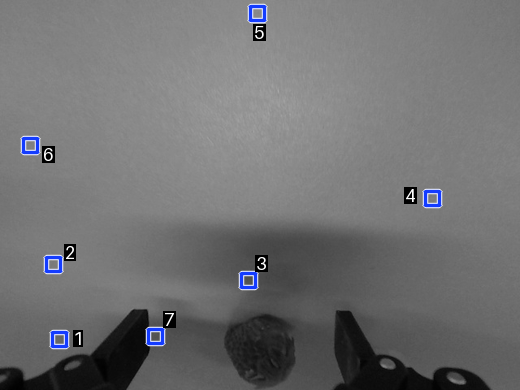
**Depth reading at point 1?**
Estimated at 7.1 inches.

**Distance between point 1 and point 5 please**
roughly 8.3 inches

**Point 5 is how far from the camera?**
Roughly 6.4 inches from the viewpoint.

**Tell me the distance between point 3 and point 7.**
Around 2.5 inches.

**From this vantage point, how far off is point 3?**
Around 6.7 inches.

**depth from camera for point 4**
Point 4 sits about 6.4 inches away.

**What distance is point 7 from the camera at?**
It's roughly 6.9 inches from the lens.

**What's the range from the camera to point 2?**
Estimated at 6.9 inches.

